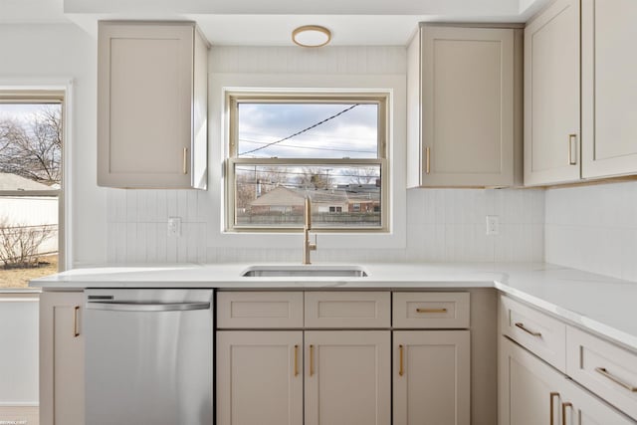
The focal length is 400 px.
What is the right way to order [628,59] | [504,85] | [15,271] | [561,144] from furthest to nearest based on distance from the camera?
[15,271] → [504,85] → [561,144] → [628,59]

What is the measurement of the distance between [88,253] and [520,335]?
237 centimetres

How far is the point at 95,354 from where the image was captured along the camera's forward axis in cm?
177

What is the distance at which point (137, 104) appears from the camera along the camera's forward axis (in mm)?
2092

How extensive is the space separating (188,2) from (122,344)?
1686 mm

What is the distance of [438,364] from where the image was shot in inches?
70.6

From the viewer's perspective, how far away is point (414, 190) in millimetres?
2406

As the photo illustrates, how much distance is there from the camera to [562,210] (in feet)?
7.27

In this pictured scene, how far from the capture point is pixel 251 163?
8.22 ft

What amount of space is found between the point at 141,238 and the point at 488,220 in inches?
82.8

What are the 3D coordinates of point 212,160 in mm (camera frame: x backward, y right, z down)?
(-2383, -639, -312)

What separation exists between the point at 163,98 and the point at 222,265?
0.97m

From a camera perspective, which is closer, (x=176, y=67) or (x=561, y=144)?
(x=561, y=144)

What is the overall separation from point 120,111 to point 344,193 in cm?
135

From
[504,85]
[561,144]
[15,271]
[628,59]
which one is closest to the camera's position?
[628,59]

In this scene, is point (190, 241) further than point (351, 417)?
Yes

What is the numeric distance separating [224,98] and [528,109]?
1708mm

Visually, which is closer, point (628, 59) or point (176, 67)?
point (628, 59)

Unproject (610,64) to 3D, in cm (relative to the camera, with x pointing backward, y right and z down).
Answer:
(-146, 108, -55)

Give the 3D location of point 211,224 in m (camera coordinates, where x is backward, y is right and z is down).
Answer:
(-2.40, -0.65, 0.07)

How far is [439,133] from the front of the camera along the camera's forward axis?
6.84 feet

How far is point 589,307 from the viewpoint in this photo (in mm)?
1286

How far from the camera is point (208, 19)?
2061 mm
